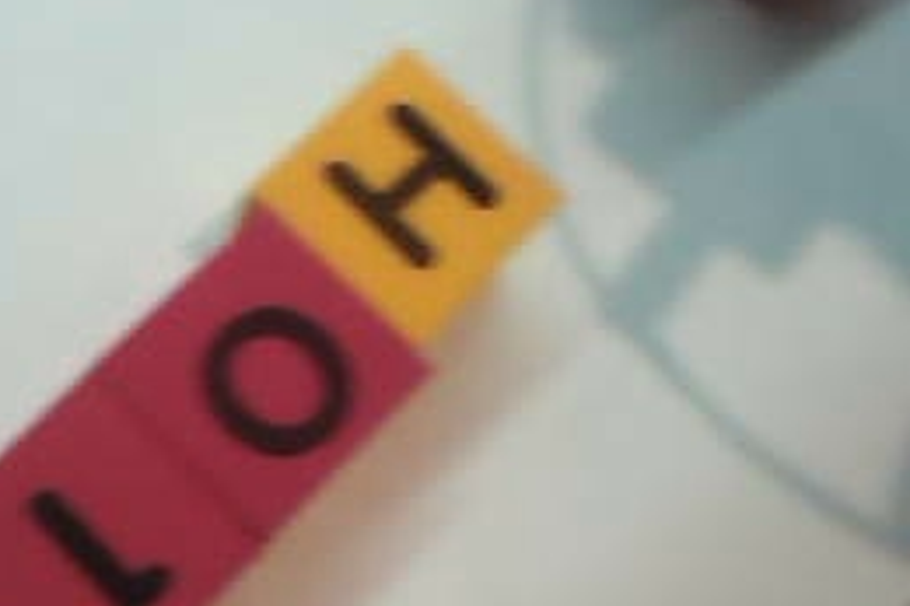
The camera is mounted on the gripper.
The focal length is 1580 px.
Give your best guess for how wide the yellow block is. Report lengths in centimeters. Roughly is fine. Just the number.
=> 5
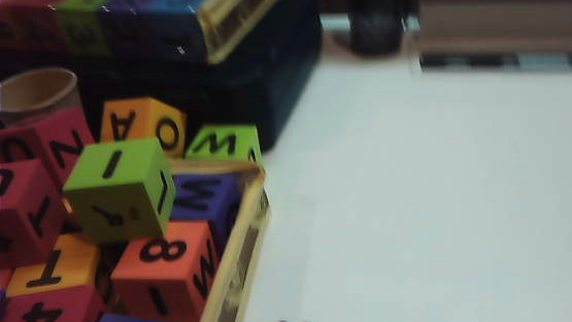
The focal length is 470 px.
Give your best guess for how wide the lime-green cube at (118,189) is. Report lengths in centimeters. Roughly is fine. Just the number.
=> 7
